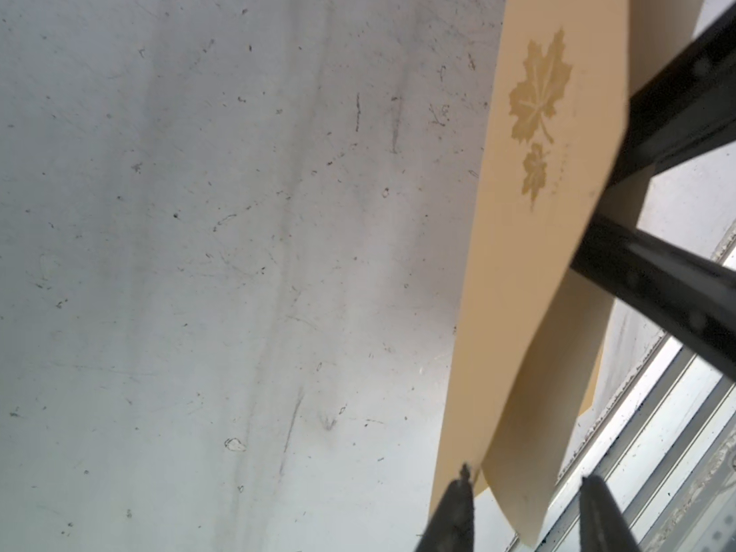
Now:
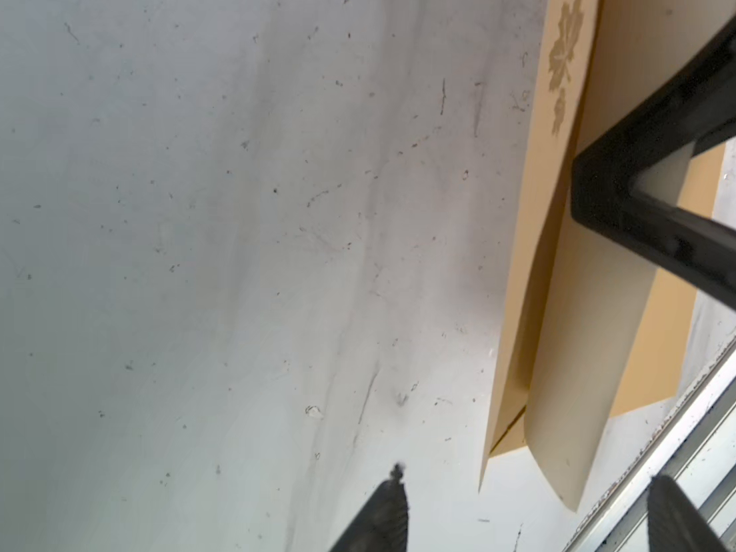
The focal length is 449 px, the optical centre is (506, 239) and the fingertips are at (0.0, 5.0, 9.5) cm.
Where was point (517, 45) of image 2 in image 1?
[434, 58]
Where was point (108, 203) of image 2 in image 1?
out of view
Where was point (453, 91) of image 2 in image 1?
[369, 106]
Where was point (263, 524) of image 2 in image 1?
out of view
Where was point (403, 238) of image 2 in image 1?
[322, 259]
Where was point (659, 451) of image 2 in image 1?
[592, 451]
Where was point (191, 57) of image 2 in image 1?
[65, 72]
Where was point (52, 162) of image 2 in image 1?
out of view
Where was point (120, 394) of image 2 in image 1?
[4, 444]
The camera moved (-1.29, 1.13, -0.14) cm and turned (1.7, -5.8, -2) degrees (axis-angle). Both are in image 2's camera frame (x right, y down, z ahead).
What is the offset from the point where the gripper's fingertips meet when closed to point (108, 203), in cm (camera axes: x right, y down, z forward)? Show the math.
In image 1: out of view, so can't triangulate
Estimated depth: about 17.8 cm
Right of the camera = (x - centre x) * depth / focal length = (108 - 506) * 17.8 / 449 = -15.8 cm
Down from the camera = (y - centre y) * depth / focal length = (203 - 239) * 17.8 / 449 = -1.4 cm
From the fingertips = (right, down, depth) - fingertips = (-15.8, -1.4, 17.8) - (0.0, 5.0, 9.5) = (-15.8, -6.4, 8.3) cm
Between the fingers? no
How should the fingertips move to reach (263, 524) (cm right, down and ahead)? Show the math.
In image 1: out of view, so can't triangulate
Estimated depth: about 20.4 cm
Right of the camera: about -11.1 cm
Down from the camera: about 12.2 cm
From the fingertips = (right, down, depth) - fingertips = (-11.1, 12.2, 20.4) - (0.0, 5.0, 9.5) = (-11.1, 7.2, 10.9) cm
Between the fingers? no
